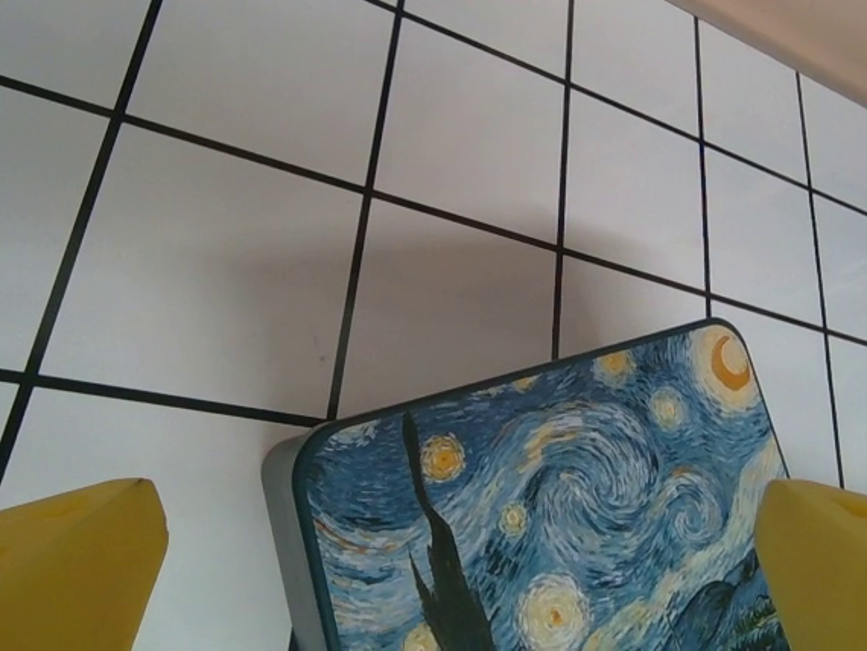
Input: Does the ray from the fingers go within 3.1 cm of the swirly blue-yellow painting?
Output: Nope.
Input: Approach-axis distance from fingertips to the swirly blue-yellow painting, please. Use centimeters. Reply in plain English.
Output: About 6.2 cm, forward only.
